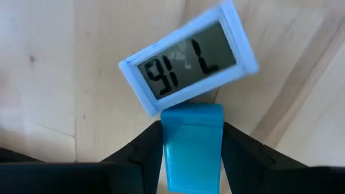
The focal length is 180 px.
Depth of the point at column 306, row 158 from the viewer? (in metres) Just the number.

0.108

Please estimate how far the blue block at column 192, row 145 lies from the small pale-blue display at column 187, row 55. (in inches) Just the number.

1.9

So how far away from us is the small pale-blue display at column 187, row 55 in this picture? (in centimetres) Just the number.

8.2

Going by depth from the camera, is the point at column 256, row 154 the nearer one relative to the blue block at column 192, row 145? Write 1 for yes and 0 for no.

1

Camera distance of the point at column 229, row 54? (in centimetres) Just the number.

7.8

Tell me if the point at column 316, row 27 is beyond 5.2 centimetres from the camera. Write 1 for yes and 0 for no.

1

